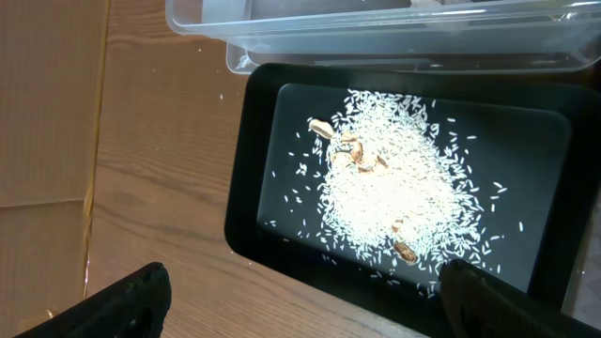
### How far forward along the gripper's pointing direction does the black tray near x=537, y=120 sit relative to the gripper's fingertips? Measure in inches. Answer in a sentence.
Depth-wise, along the approach, the black tray near x=537, y=120 lies in front of the fingers by 5.6 inches.

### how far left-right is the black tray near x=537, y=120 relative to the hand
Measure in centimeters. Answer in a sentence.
To line the gripper up with the black tray near x=537, y=120, it needs to move 17.0 centimeters right.

